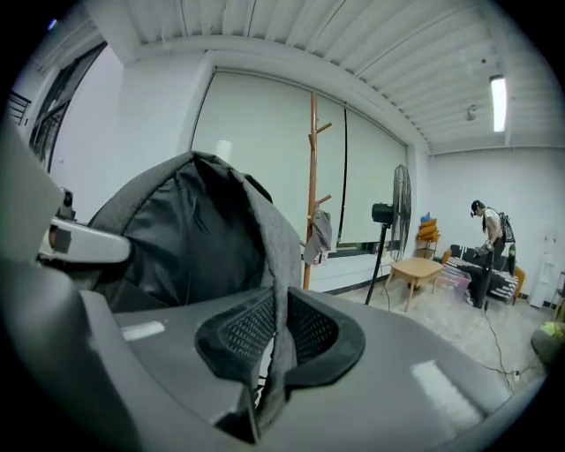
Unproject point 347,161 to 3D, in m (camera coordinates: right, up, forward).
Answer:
(0.810, 0.770, 1.526)

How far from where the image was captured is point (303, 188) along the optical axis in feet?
4.582

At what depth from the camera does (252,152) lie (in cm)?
119.7

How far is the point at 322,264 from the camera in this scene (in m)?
1.495

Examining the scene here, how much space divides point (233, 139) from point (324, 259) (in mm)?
1625

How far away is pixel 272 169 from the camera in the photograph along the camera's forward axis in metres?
1.277

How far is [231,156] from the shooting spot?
3.763ft

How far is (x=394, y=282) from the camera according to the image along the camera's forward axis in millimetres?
1870

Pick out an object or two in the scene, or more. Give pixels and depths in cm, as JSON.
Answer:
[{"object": "grey cloth", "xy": [320, 237], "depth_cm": 60.2}]

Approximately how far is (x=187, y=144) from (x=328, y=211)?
164.4 cm

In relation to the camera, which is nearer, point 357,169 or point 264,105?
point 264,105

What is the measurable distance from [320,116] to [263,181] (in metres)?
1.112

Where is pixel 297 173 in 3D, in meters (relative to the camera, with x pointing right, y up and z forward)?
(0.146, 0.516, 1.359)

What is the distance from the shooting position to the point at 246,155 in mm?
1187

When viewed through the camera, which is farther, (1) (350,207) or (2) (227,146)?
(1) (350,207)

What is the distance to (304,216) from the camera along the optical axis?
1439 millimetres

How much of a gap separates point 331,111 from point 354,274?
7.214 feet

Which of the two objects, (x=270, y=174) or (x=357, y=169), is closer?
(x=270, y=174)
